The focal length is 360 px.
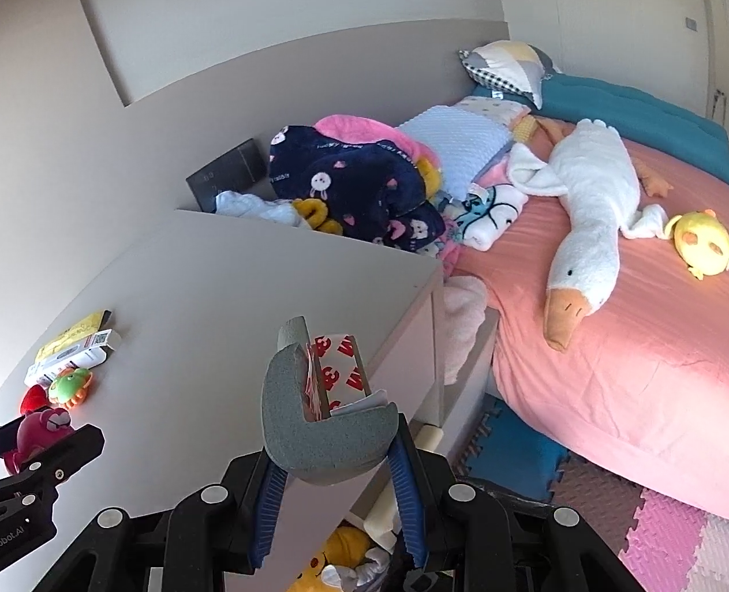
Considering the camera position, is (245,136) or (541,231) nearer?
(245,136)

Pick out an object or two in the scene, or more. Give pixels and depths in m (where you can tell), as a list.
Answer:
- small yellow plush (703, 236)
- white goose plush (587, 210): 0.652 m

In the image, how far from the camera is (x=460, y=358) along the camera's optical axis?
23.22 inches

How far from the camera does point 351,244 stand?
1.165 ft

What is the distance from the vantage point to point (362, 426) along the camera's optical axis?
0.324ft

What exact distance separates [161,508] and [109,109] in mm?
564

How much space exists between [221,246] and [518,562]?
1.419ft

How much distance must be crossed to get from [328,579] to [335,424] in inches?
31.31

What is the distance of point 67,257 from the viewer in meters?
0.41

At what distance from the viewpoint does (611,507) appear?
0.64 m

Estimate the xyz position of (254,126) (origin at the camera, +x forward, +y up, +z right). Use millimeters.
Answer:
(645, 355, -217)

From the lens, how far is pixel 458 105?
4.196 ft

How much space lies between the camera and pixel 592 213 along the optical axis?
0.64 metres

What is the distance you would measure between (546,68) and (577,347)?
156.8 centimetres

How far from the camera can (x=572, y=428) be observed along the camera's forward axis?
2.305 ft

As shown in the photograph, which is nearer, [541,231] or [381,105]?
[541,231]

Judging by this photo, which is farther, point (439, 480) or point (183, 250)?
point (183, 250)

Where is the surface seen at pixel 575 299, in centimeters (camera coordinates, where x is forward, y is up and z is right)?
(54.3, 0.5, 36.9)
